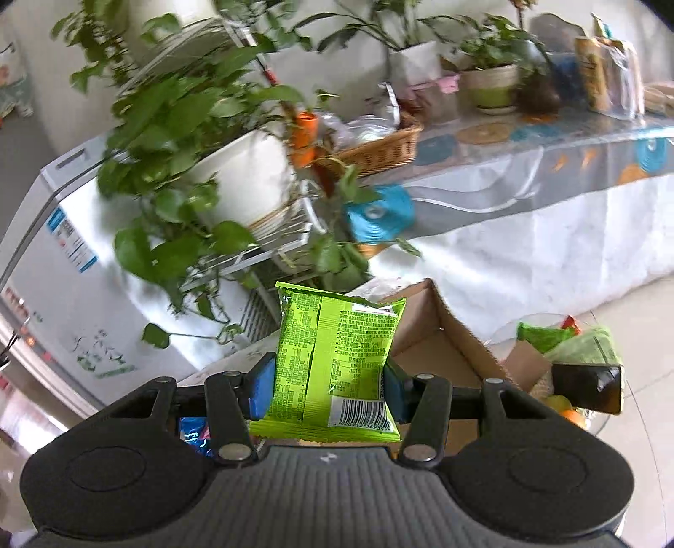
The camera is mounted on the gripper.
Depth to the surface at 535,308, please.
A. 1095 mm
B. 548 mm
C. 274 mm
B

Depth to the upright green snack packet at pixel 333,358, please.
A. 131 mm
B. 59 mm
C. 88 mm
A

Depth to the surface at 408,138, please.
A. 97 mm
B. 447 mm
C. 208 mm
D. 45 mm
B

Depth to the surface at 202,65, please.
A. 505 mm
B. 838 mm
A

